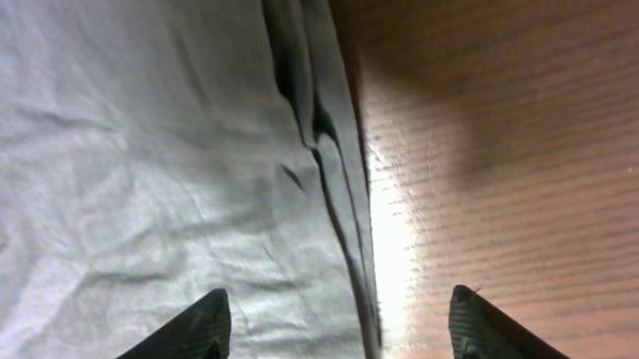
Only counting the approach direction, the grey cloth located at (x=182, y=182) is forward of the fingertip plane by 3.6 centimeters.
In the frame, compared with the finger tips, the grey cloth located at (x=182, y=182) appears higher.
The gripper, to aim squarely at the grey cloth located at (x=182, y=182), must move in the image up.
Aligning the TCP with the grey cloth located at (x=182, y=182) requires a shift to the left.
